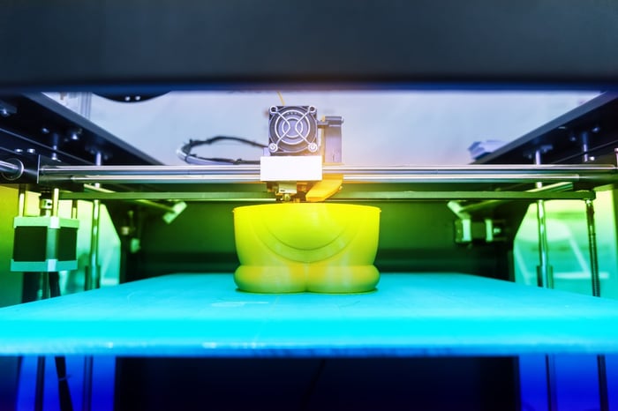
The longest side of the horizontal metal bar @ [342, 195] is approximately 48.9 cm.
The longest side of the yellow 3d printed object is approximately 11.9 cm.
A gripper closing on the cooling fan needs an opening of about 3.9 cm.
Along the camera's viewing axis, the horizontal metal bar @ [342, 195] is 41.7 cm out.
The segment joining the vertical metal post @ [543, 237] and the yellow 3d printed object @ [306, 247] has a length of 27.7 cm.
